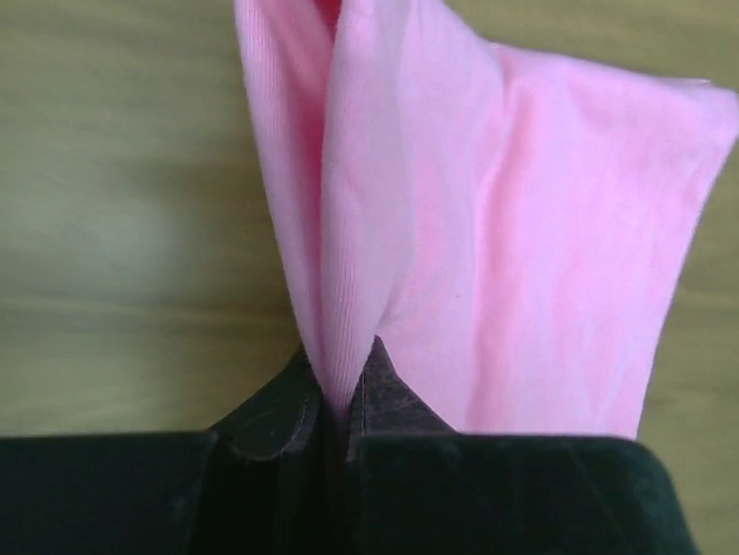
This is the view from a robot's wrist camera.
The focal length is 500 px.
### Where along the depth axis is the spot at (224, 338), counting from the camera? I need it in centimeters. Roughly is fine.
approximately 20 cm

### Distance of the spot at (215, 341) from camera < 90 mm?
no

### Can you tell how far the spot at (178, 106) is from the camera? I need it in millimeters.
approximately 184 mm

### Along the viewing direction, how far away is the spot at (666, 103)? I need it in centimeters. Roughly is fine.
approximately 22 cm

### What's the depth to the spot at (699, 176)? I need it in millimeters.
approximately 247 mm

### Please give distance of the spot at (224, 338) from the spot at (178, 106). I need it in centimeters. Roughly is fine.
approximately 9 cm

